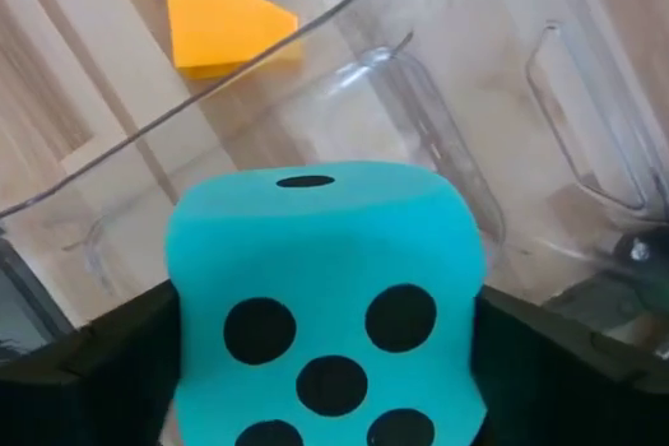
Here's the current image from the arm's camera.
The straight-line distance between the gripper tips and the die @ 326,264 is 2.6 cm.
